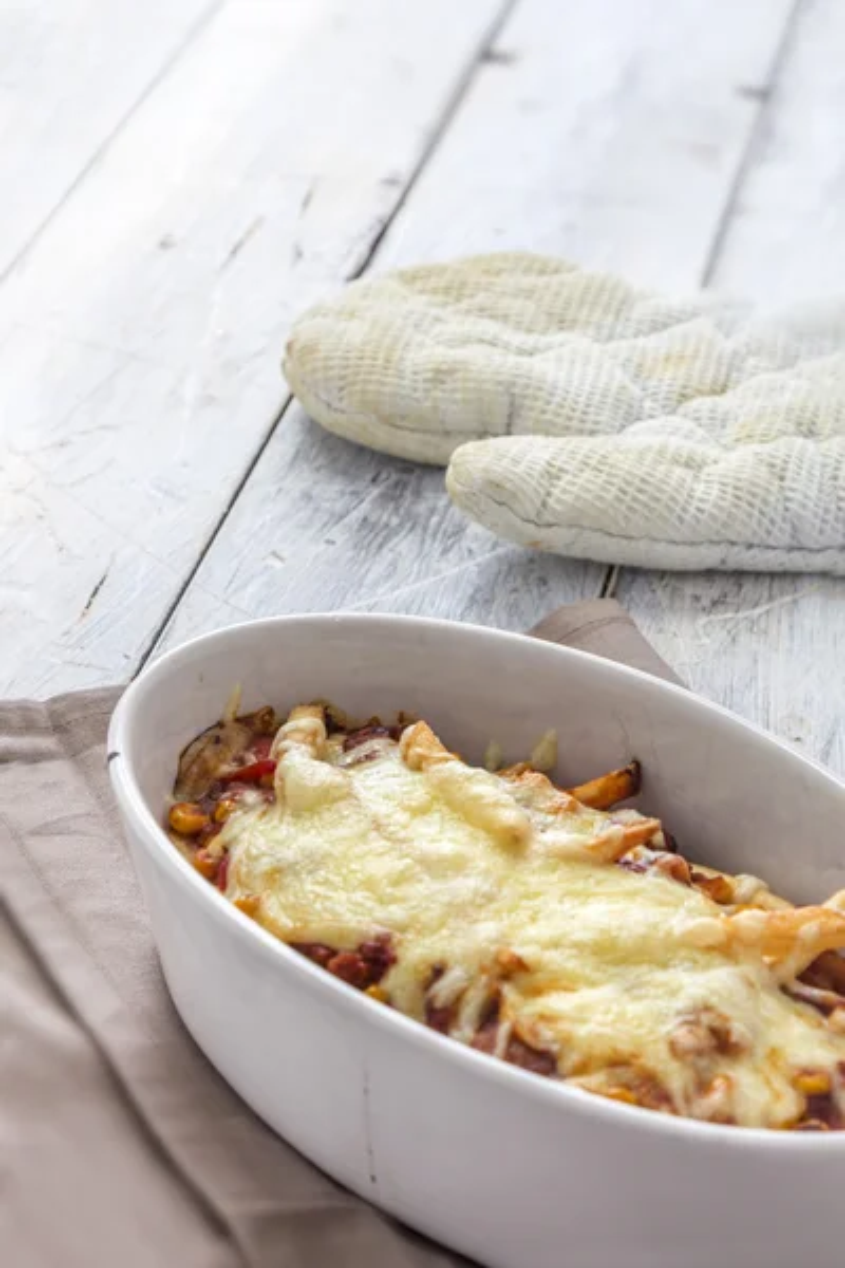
How far back from the lens is the french fry located at <465, 787> (m)? No need to be exact. Tell me briefly.
It's about 0.79m away.
